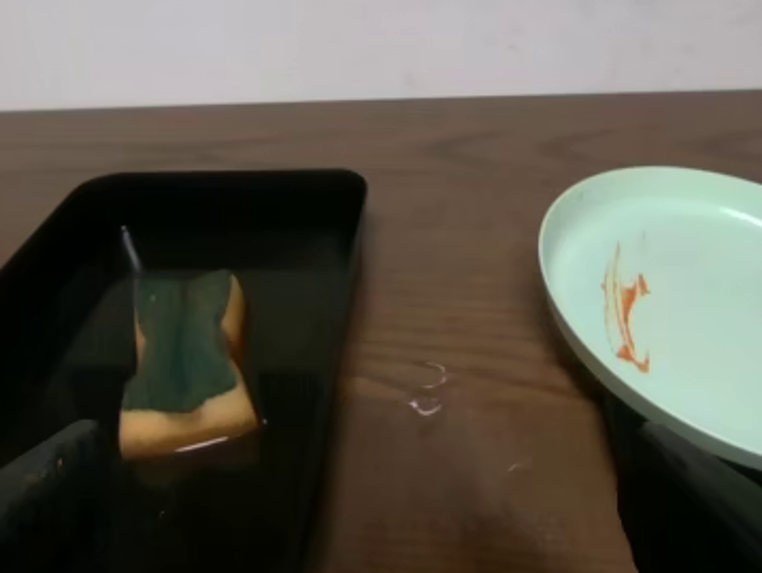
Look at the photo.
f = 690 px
(1) Euclidean distance, fingertips → the plate seen at x=748, y=318 (m)? Roughly is fine.
Solution: The fingertips are 0.28 metres from the plate seen at x=748, y=318.
